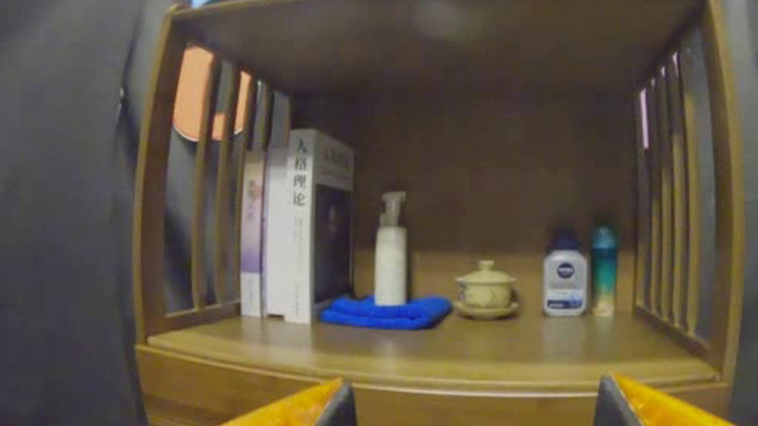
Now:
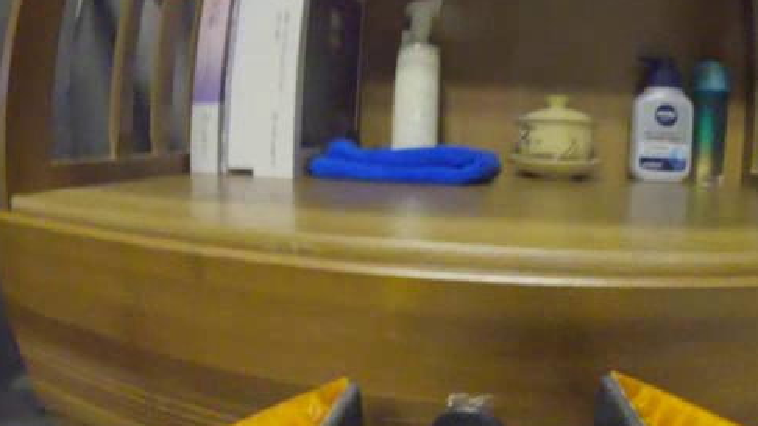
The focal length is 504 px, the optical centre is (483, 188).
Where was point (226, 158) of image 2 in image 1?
[265, 308]
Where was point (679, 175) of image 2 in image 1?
[577, 311]
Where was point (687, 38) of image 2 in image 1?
[587, 204]
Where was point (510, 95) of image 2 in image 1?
[457, 258]
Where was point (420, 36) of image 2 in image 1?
[391, 220]
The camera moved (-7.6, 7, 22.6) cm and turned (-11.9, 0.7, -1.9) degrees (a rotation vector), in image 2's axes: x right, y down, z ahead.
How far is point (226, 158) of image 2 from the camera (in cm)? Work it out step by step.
In image 1: (265, 308)
Lens distortion: too large to triangulate
Depth ≈ 37.1 cm
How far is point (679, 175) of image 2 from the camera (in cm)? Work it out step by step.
In image 1: (577, 311)
Lens distortion: too large to triangulate
Depth ≈ 46.3 cm
